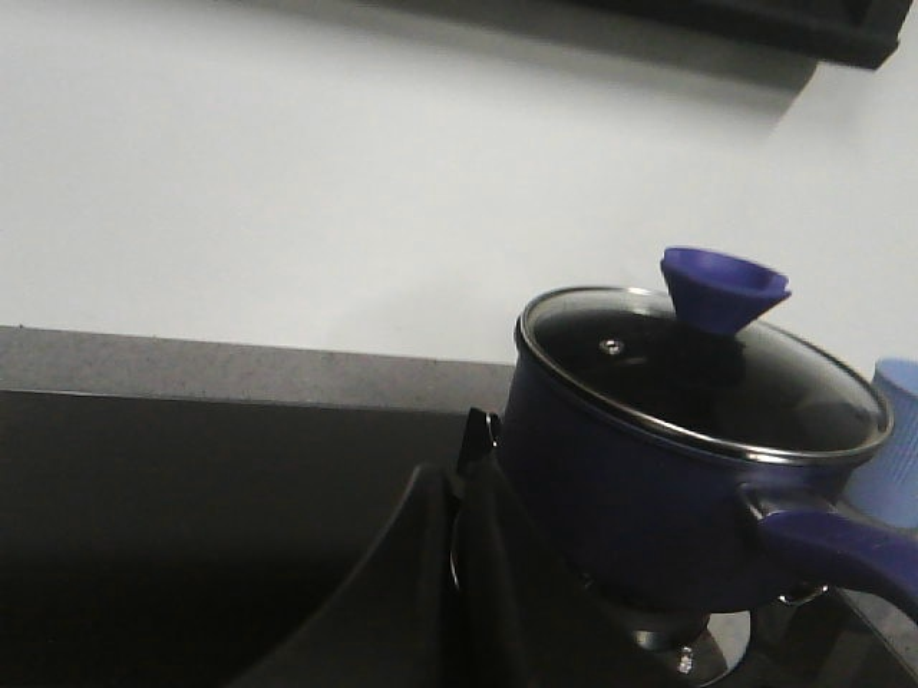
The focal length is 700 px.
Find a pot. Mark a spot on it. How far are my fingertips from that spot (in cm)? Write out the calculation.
Where the fingertips would meet: at (457, 516), depth ≈ 11.6 cm
Pot: at (683, 443), depth ≈ 27.1 cm
Forward = object depth − fingertip depth = 27.1 − 11.6 = 15.5 cm
Right of the fingertips ≈ 8.6 cm
Down from the fingertips ≈ 1.6 cm
Distance = √(forward² + right² + down²) = √(15.5² + 8.6² + 1.6²) = 17.8 cm
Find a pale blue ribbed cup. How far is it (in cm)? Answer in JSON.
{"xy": [881, 488], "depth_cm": 50.7}
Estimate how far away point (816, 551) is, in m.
0.233
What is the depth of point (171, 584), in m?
0.350
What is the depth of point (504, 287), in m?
0.599
